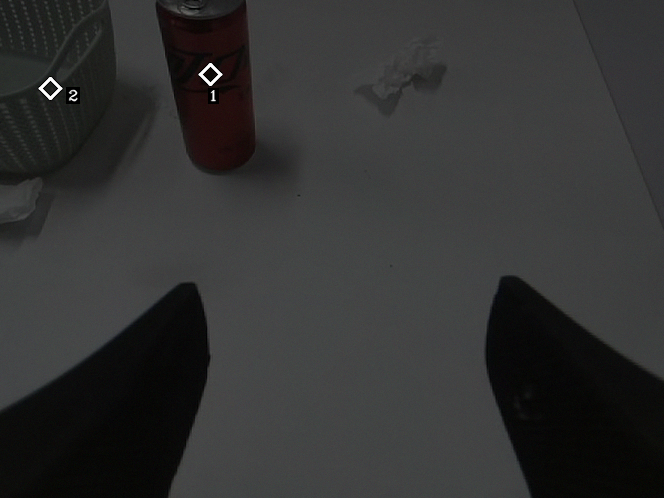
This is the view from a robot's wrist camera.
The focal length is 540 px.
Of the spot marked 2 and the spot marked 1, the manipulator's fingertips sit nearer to the spot marked 1.
